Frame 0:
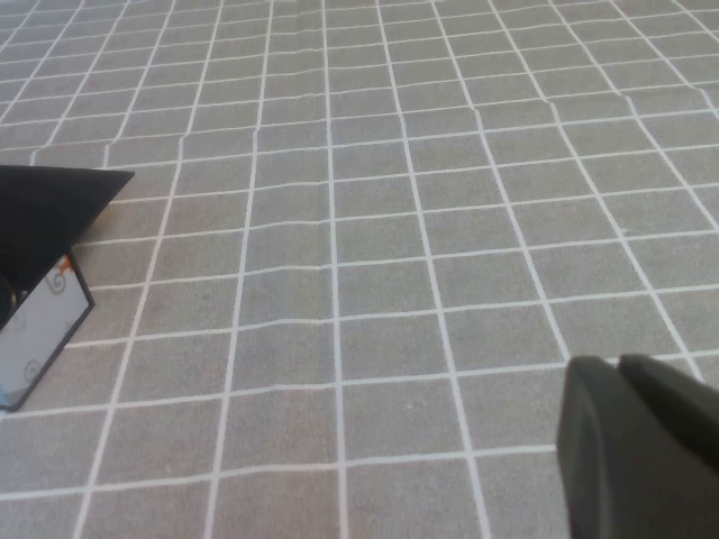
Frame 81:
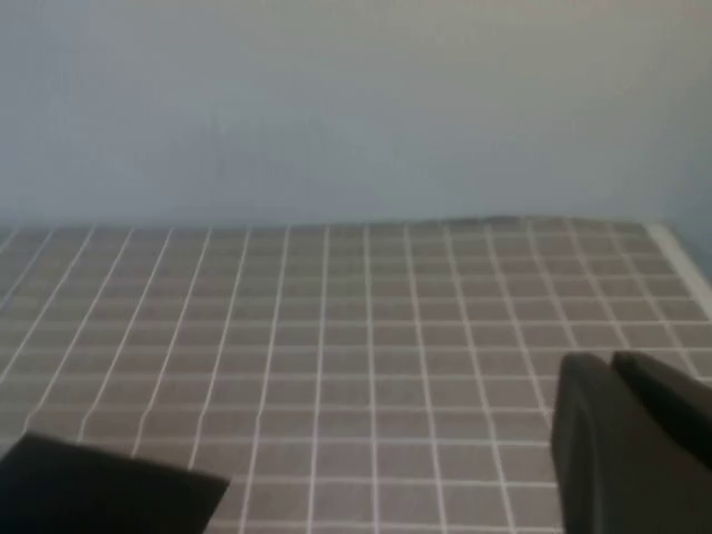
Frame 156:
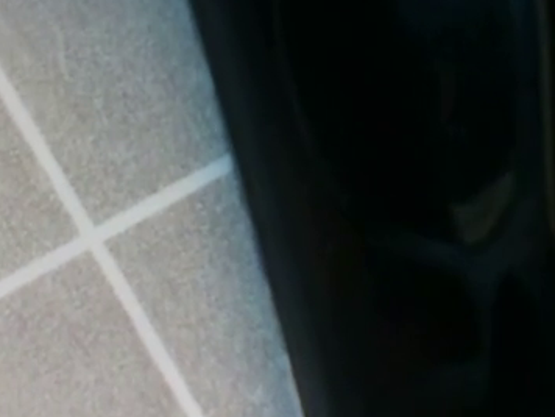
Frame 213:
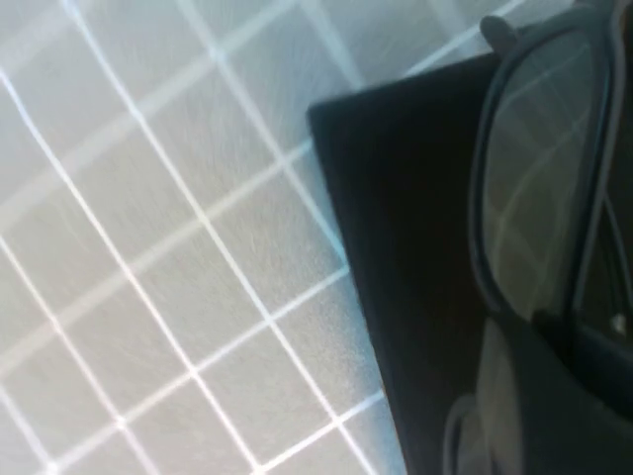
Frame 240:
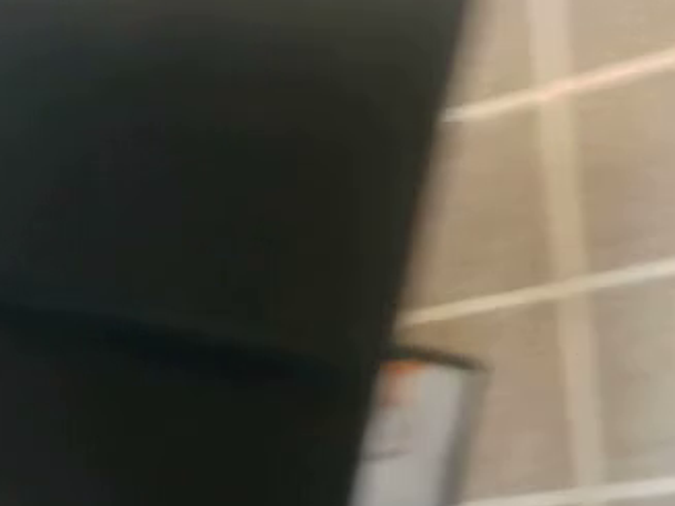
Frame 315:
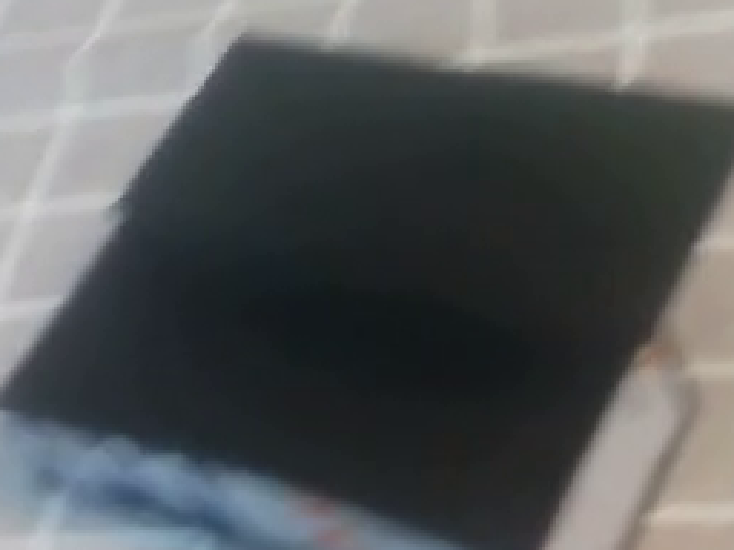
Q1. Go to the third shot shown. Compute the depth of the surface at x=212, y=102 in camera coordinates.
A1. about 157mm

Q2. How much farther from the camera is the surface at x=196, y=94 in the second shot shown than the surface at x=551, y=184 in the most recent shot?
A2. 301mm

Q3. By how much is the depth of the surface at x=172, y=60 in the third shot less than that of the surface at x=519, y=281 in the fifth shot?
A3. 84mm

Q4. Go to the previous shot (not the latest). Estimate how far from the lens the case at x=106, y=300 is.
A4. about 246mm

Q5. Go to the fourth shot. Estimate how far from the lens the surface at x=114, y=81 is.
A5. about 246mm

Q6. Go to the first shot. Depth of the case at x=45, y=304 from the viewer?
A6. about 307mm

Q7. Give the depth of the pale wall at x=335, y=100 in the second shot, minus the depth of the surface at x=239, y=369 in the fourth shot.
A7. 484mm

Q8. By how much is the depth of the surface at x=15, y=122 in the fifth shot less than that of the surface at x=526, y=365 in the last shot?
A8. 131mm

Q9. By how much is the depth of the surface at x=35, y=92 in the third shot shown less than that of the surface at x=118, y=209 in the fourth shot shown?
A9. 90mm

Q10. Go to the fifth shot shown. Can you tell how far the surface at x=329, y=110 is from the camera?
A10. about 226mm

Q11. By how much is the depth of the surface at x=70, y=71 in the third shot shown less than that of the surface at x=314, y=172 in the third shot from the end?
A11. 78mm

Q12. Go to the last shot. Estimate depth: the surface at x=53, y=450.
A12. about 459mm

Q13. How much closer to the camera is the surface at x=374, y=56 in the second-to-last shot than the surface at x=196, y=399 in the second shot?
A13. 366mm

